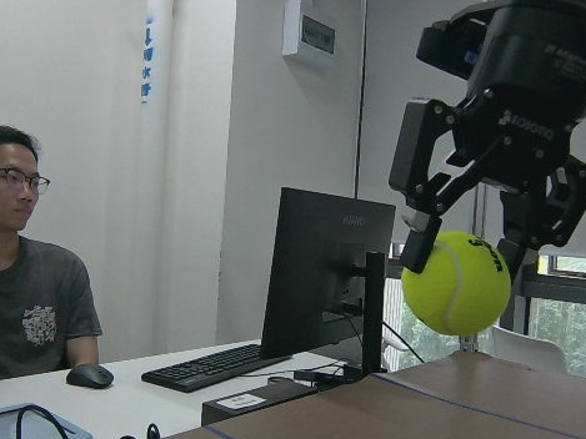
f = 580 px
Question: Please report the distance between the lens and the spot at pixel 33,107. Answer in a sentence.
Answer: Its depth is about 2.32 m.

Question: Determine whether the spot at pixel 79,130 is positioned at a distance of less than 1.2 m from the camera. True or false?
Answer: False

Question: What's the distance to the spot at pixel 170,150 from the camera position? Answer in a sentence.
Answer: It's about 2.60 m away.

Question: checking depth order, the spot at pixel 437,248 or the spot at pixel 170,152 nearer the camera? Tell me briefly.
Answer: Going with the spot at pixel 437,248.

